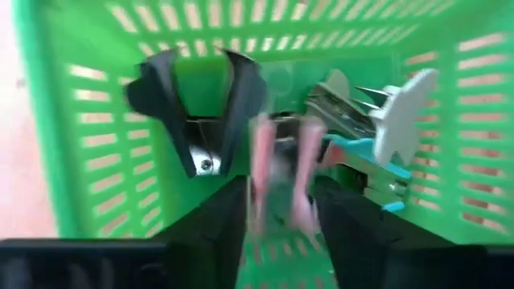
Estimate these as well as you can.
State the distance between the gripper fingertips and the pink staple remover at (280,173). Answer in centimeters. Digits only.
1.0
